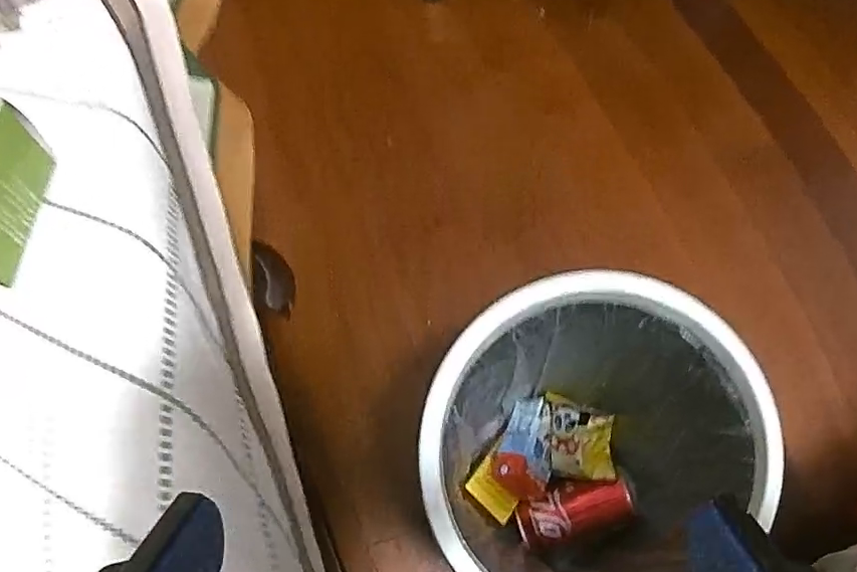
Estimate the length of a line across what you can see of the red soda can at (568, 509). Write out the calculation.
Real size ≈ 10.9 cm
Endpoints: (519, 529), (627, 487)
Size in the image = √((627 − 519)² + (529 − 487)²) = 116 px
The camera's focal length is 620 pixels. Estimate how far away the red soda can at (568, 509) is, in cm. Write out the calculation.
Depth = focal length × real size / size in the image = 620 × 10.9 / 116 = 58.3 cm
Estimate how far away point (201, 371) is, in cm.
24.6
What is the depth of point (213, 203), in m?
0.319
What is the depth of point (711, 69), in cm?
85.2
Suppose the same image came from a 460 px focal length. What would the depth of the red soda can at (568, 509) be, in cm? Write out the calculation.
Depth = focal length × real size / size in the image = 460 × 10.9 / 116 = 43.2 cm
